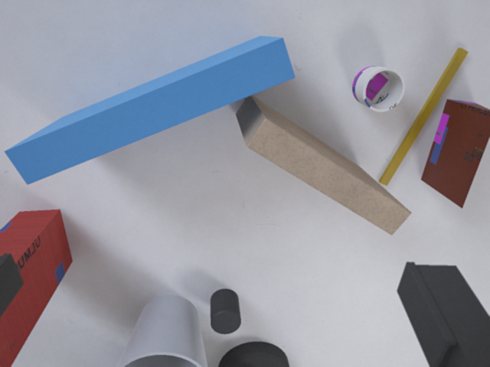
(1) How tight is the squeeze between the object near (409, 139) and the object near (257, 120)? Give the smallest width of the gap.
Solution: 27 millimeters
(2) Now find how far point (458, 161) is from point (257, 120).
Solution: 199 millimeters
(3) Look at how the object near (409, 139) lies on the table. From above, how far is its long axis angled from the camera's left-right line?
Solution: 66 degrees
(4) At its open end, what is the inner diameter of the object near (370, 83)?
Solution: 32 millimeters
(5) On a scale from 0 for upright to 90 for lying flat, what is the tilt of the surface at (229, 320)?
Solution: 90 degrees
